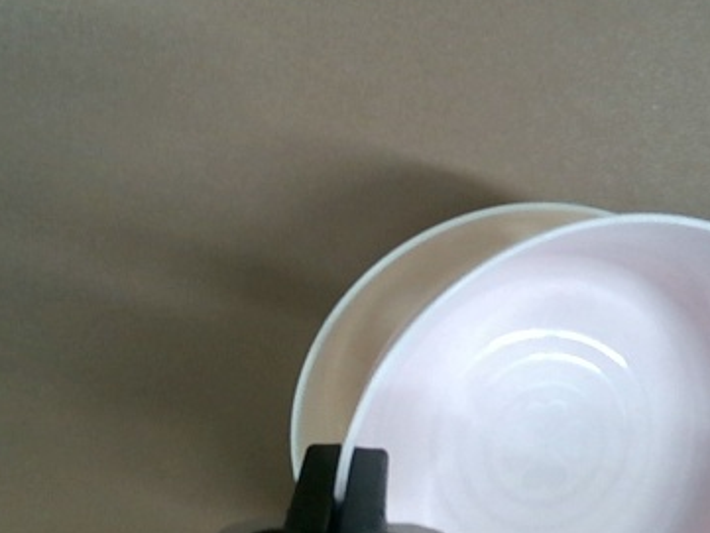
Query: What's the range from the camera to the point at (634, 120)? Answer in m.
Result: About 0.21 m.
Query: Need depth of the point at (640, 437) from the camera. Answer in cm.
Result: 19 cm or so.
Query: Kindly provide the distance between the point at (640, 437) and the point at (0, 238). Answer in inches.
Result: Somewhere around 7 in.
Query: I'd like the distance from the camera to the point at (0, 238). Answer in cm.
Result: The camera is 22 cm from the point at (0, 238).
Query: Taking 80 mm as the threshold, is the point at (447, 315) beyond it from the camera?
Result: yes
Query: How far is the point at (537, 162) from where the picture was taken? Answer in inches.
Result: It's 8 in away.
